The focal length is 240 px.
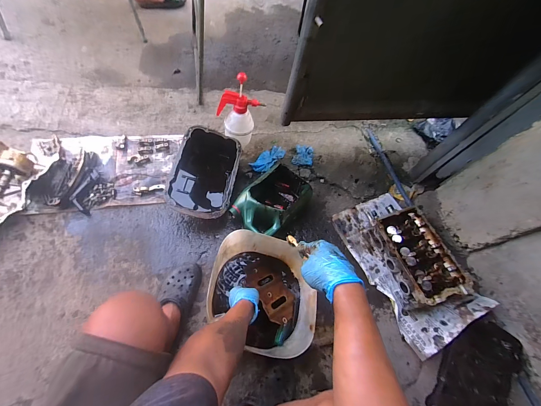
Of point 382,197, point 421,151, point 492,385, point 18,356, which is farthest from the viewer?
point 421,151

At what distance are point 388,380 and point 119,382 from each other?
0.302m

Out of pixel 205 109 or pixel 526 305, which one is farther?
pixel 205 109

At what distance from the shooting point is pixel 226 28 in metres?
1.412

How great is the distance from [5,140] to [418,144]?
1.752 meters

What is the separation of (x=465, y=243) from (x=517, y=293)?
187 millimetres

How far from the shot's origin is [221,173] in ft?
3.510

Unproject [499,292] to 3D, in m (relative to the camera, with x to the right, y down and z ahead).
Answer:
(0.729, 0.285, 0.779)

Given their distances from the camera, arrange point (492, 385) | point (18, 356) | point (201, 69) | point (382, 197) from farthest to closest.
1. point (382, 197)
2. point (201, 69)
3. point (492, 385)
4. point (18, 356)

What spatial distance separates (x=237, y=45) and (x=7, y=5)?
3.601ft

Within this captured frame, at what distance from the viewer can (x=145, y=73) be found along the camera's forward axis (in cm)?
116.3

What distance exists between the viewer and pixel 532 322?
0.706 meters

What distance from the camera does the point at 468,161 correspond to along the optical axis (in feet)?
2.826

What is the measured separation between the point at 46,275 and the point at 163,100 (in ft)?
2.561

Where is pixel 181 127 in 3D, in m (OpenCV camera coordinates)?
(-0.386, -0.330, 1.063)

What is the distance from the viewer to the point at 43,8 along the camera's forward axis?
48.06 inches

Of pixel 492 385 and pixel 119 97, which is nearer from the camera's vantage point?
pixel 492 385

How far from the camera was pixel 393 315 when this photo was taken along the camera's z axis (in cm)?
80.3

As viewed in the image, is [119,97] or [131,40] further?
[131,40]

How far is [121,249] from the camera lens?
31.33 inches

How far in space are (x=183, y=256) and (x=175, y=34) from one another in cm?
124.1

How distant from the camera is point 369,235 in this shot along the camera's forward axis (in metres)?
0.941

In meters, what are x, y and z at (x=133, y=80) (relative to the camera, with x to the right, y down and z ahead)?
(-0.630, -0.560, 1.123)
